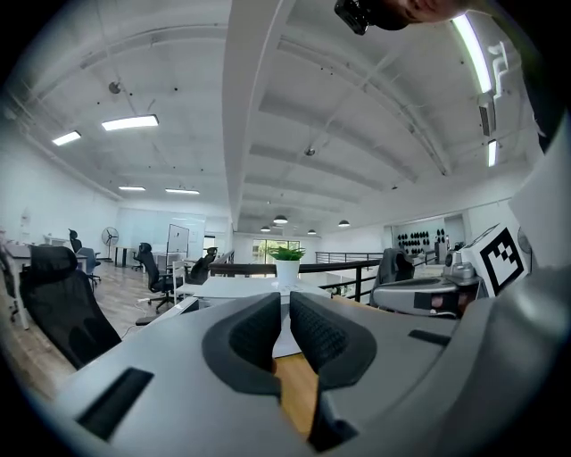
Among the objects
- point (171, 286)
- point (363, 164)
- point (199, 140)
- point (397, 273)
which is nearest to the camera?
point (397, 273)

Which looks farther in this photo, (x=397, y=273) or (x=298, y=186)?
(x=298, y=186)

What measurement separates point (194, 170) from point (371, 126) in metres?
5.86

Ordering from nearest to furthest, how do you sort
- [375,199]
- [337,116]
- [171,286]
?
[171,286] → [337,116] → [375,199]

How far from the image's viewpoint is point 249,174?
4875 mm

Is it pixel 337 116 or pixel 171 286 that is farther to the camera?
pixel 337 116

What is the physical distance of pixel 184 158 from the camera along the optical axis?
3.60 meters

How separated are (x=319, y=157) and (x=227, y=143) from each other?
3485 millimetres

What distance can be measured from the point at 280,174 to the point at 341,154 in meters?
2.27

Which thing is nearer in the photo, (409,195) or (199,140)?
(199,140)

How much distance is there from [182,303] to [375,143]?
4.60 meters

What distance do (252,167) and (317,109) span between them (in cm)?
285.3

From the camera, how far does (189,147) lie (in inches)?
125.36

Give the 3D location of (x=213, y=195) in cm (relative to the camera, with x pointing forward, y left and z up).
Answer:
(584.7, 338.7, 147.6)

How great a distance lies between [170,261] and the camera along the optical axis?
4.03m

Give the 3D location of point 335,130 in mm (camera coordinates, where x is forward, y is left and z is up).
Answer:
(2680, -1163, 2273)

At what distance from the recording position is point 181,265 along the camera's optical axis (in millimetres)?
2175

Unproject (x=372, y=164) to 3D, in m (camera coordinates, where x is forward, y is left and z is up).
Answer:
(4.021, -3.052, 2.200)

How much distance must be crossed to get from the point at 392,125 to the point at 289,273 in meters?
4.02

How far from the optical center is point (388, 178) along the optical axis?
4762mm

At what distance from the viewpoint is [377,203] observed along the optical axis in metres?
6.18

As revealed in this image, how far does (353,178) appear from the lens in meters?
4.82

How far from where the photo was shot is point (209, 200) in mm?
5786
